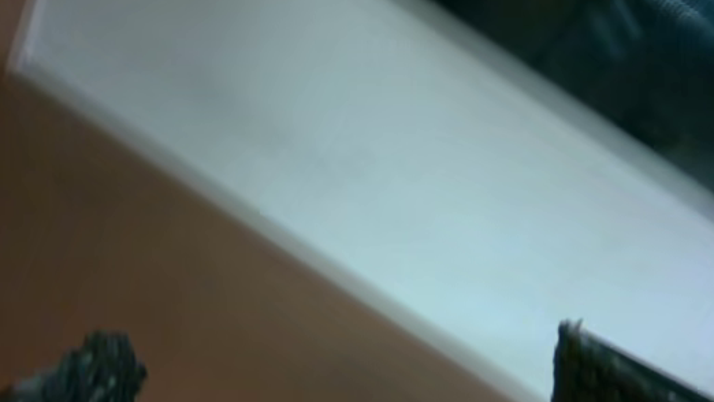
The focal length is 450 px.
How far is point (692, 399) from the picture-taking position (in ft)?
0.231

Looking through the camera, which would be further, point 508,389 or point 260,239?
point 508,389

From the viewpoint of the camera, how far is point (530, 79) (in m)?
0.592

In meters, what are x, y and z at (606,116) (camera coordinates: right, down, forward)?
(0.349, -0.118, 0.624)

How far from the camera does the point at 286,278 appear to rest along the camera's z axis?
602mm

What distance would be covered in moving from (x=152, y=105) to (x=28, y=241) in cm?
30.3

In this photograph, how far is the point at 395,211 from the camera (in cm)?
64.7

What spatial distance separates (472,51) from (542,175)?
0.193m

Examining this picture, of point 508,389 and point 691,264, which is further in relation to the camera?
point 508,389

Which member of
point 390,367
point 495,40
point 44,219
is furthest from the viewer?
point 495,40

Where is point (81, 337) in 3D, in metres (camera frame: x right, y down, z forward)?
(-0.225, 0.111, 0.355)

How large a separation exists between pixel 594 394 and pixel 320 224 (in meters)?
0.591

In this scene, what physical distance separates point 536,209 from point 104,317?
0.537m

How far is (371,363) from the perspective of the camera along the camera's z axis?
1.819 feet

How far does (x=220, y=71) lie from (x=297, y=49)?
4.55 inches

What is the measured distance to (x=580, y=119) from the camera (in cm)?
59.7

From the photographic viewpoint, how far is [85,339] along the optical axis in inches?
13.97

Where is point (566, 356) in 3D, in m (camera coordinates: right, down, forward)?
(0.045, 0.033, 0.095)

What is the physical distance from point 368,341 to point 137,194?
35.4cm

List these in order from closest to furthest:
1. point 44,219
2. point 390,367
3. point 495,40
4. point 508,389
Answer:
point 44,219 < point 390,367 < point 495,40 < point 508,389

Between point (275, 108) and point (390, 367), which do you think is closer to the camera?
point (390, 367)

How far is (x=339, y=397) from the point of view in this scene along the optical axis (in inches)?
18.58

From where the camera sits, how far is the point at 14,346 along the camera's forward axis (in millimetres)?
318
